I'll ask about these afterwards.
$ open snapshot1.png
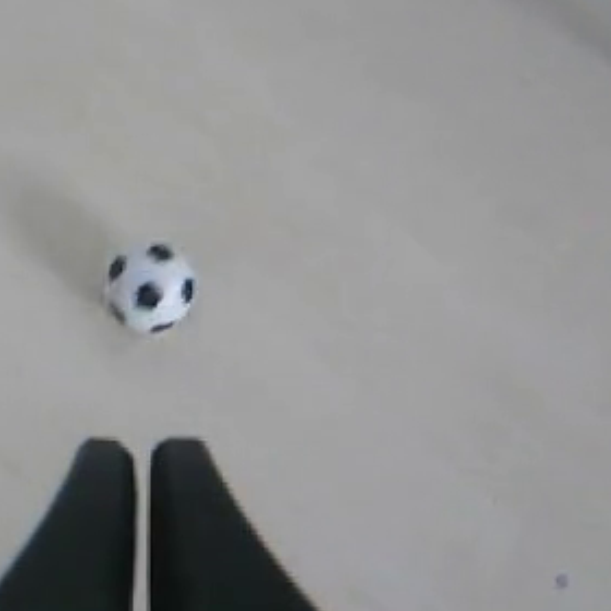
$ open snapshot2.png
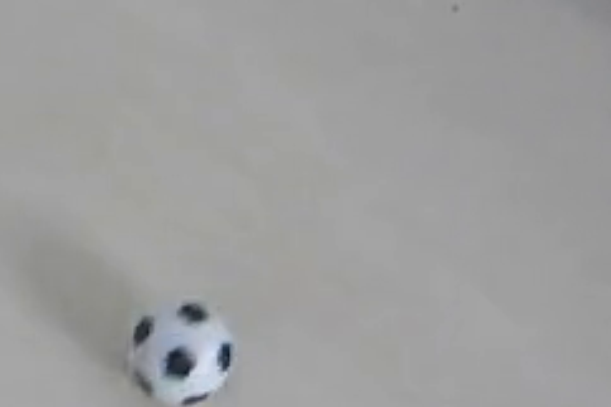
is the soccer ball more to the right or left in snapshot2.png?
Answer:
Left.
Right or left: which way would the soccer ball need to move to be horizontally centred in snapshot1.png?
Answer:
Right.
